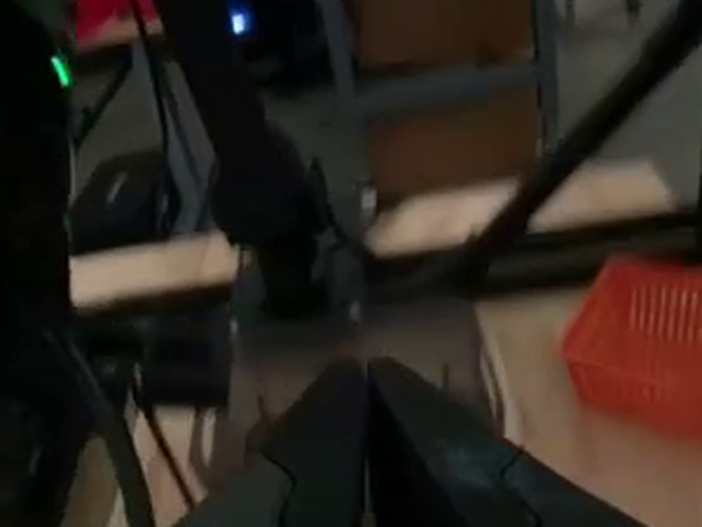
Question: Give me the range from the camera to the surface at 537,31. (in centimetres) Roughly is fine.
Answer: 236 cm.

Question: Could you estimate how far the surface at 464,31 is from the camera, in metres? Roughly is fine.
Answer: 2.49 m.

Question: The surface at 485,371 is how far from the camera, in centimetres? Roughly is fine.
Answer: 60 cm.

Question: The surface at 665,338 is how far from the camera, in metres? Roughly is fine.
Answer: 0.59 m.

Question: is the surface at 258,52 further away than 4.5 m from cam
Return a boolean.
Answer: False

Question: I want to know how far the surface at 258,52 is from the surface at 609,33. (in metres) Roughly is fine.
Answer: 1.52 m.

